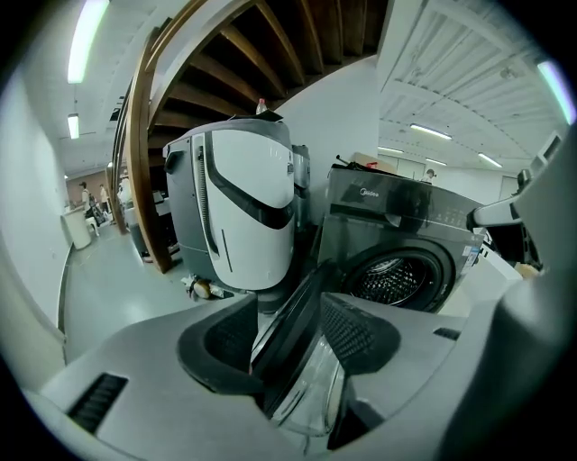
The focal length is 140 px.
**If I'm looking through this camera, how far away is the surface at column 376, row 150, in m? A rough figure will do.**
1.49 meters

**the depth at the surface at column 270, row 191, in m? A rough figure will do.**
0.57 meters

**How far back from the surface at column 267, row 315 is the surface at column 399, row 166 along the optical axis, in m? A rough figure will do.**
3.20 meters

**For this image, determine the depth of the surface at column 257, row 242. Measure in m. A rough figure will do.**
0.62 meters

**Roughly how far is the surface at column 399, row 166 from the surface at column 270, row 191 in the actual scene, in m? A rough figure will do.**
5.86 meters

**Is the surface at column 336, row 328 nearer to the point the photo was taken from than the surface at column 393, row 120?**
yes

**What is the Euclidean distance between the surface at column 393, row 120 and the surface at column 267, row 315, in m? A rough figure will do.**
5.04 meters

